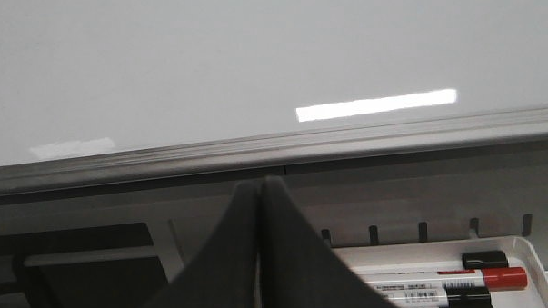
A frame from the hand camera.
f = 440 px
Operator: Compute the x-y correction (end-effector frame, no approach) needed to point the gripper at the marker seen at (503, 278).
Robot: Roughly 19 cm right and 18 cm down.
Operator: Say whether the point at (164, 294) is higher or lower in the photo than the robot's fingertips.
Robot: The point at (164, 294) is lower in the photo.
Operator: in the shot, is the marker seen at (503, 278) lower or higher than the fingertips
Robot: The marker seen at (503, 278) is lower in the shot.
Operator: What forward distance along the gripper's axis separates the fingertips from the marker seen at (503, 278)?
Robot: Approximately 17 cm.
